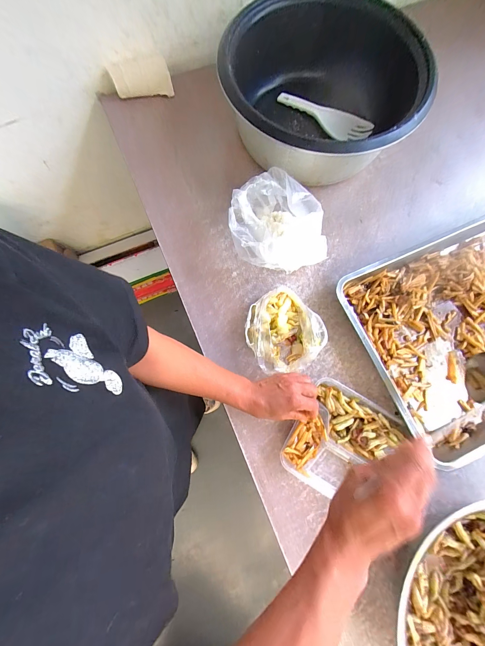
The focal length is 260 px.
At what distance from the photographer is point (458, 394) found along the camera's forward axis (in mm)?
551

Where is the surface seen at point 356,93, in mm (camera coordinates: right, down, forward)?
(346, -697, 795)

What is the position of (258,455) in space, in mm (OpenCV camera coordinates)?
(30, 251, 494)

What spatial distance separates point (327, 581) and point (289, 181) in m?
0.586

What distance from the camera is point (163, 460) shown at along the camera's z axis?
252 millimetres

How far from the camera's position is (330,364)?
0.537m

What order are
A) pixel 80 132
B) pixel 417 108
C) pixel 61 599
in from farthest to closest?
pixel 80 132 → pixel 417 108 → pixel 61 599

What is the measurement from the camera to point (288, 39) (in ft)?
2.090

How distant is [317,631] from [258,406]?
9.46 inches

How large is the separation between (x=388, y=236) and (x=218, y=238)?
0.393m

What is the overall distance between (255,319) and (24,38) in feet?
2.585

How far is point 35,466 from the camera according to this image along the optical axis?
0.496 ft

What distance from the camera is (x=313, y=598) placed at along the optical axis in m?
0.238

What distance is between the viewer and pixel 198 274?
0.582 metres

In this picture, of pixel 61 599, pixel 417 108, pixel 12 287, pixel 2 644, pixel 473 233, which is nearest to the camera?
pixel 2 644

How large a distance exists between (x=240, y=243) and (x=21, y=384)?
381 millimetres

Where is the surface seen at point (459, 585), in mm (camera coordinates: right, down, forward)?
(346, 418, 416)

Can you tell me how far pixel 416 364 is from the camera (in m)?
0.537

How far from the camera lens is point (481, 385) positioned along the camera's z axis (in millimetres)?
411

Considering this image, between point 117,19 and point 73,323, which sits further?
point 117,19

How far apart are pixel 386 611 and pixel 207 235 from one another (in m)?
0.773

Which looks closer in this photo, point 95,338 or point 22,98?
point 95,338

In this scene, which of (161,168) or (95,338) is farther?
(161,168)
